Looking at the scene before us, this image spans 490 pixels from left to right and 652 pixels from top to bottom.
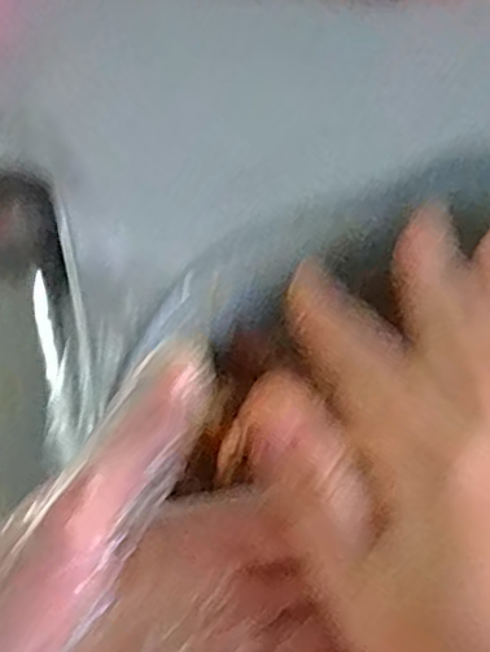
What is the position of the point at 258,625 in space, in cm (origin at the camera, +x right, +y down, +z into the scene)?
(0.4, 8.8, 23.5)

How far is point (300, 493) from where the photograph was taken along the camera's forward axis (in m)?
0.224

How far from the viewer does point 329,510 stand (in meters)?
0.221

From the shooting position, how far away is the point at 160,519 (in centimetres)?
24.0

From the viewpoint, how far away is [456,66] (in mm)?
683

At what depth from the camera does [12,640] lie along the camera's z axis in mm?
210

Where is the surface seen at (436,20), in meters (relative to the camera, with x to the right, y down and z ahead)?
(0.126, -0.203, 0.652)

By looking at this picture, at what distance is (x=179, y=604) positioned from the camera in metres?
0.226

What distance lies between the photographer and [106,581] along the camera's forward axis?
21.7 centimetres

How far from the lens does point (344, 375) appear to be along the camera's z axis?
256mm

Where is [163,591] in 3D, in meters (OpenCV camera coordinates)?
(-0.023, 0.076, 0.228)

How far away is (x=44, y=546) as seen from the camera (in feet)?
0.695
